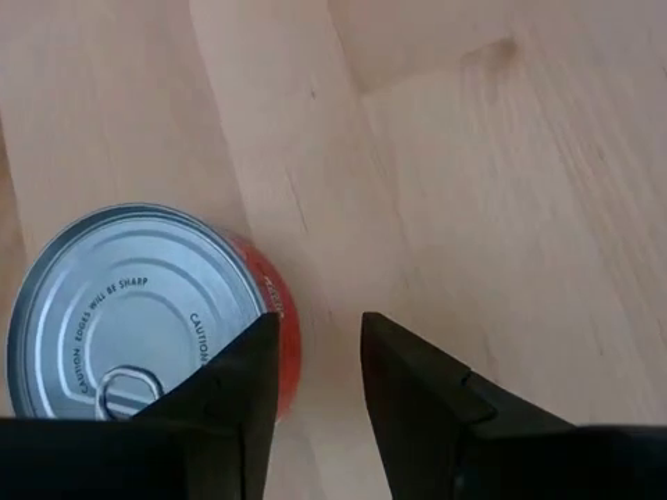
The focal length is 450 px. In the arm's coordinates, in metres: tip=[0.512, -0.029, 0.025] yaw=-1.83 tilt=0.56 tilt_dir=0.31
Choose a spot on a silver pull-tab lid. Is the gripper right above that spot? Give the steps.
Silver pull-tab lid: pixel (134, 340)
Spot straight below the gripper: (346, 326)
Offset right in the image: about -0.050 m
Offset up in the image: about -0.003 m
Image right, in the arm's axes = (cos(yaw), sin(yaw)) = (cos(-1.83), sin(-1.83)) = (-0.256, -0.967)
Image up, in the arm's axes = (-sin(yaw), cos(yaw)) = (0.967, -0.256)
Move = offset right * image right + offset up * image up = -0.050 * (-0.256, -0.967) + (-0.003) * (0.967, -0.256) = (0.010, 0.049) m
New position = tip + move = (0.512, -0.029) + (0.010, 0.049) = (0.522, 0.020) m
Length of the move = sqrt(0.010^2 + 0.049^2) = 0.050 m
Lined up (within 0.02 m)? 0.050 >= 0.02, so no
